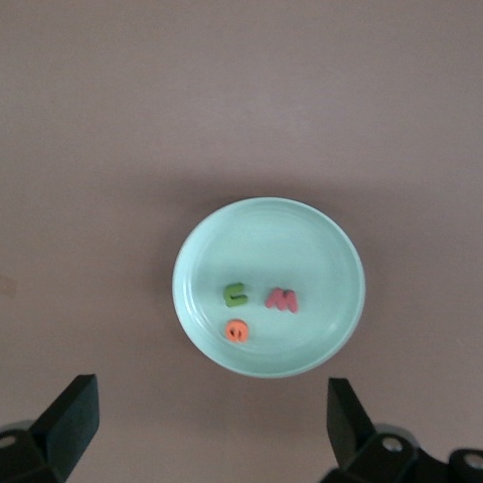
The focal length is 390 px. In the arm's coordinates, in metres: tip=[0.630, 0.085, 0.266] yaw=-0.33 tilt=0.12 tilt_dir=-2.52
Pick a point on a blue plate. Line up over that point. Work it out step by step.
Blue plate: at (265, 244)
Where the gripper would land: (246, 247)
Error right in the image ≈ 0.021 m
Error up in the image ≈ 0.004 m
Image right, in the arm's axes = (cos(yaw), sin(yaw)) = (cos(-0.33), sin(-0.33)) = (0.946, -0.324)
Image up, in the arm's axes = (-sin(yaw), cos(yaw)) = (0.324, 0.946)
Move = error right × image right + error up × image up = 0.021 × (0.946, -0.324) + 0.004 × (0.324, 0.946) = (0.021, -0.003) m
New position = tip + move = (0.630, 0.085) + (0.021, -0.003) = (0.651, 0.082) m
Distance to move = √(0.021² + (-0.003)²) = 0.021 m
Lined up already (within 0.02 m)? 0.021 ≥ 0.02, so no
